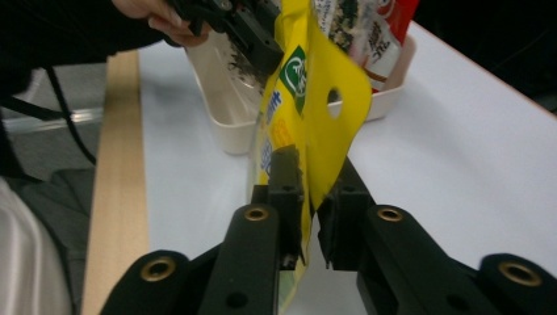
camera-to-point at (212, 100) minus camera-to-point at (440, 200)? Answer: 78 millimeters
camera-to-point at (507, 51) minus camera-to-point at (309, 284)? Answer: 1037 millimeters
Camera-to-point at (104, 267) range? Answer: 248 millimeters
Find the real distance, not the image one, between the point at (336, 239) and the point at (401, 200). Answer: 225 millimeters
